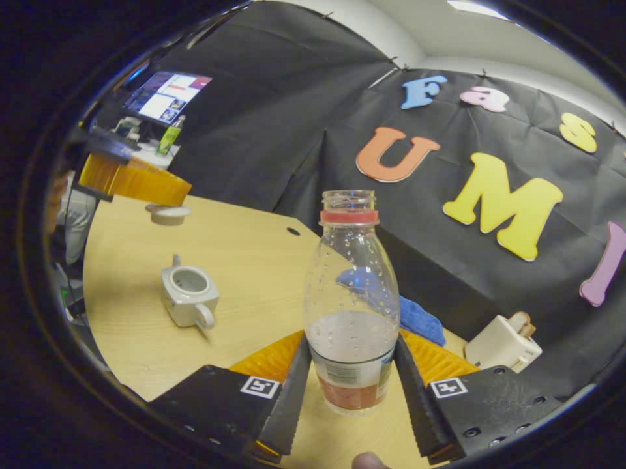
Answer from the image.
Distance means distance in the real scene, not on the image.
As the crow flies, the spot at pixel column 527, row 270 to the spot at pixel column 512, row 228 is 160 millimeters.
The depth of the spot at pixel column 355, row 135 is 814 millimeters.
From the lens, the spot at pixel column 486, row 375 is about 46 millimeters away.
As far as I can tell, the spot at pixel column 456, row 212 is 594 millimeters from the camera.
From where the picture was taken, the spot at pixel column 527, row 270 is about 391 millimeters away.
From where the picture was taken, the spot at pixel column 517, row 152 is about 461 millimeters away.
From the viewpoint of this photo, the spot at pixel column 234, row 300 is 289 millimeters away.
